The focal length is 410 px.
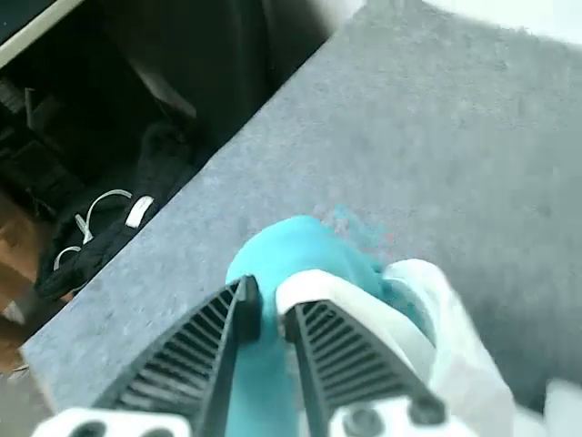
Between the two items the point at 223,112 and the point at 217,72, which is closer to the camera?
the point at 217,72

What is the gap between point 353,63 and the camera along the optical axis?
1.607 ft

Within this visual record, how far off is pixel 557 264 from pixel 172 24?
591 millimetres

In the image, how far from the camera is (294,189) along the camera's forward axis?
0.424m

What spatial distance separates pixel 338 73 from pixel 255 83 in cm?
12.1

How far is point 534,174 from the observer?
36.6 cm

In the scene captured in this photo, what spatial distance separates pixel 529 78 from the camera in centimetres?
41.5

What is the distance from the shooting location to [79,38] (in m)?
0.841

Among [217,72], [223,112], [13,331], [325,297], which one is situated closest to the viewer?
[325,297]

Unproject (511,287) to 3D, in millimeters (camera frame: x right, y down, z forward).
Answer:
(175, 53, 324)

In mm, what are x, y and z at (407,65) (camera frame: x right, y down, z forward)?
(134, -174, 466)

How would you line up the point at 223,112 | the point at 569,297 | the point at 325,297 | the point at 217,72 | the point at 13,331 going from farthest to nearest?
the point at 13,331 > the point at 223,112 > the point at 217,72 > the point at 569,297 > the point at 325,297

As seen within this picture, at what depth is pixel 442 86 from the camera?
43.9 cm

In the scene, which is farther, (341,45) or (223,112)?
(223,112)

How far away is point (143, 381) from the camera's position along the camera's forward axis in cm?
8.7

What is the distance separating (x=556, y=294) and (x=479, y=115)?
0.615 feet

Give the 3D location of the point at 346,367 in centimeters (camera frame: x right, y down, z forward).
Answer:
(1.3, 3.3, 9.3)

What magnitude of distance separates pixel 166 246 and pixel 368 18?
0.372 meters

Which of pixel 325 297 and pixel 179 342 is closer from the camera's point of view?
pixel 179 342

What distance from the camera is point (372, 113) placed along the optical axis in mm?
447

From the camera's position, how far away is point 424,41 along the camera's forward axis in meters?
0.475

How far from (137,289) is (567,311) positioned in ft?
1.233
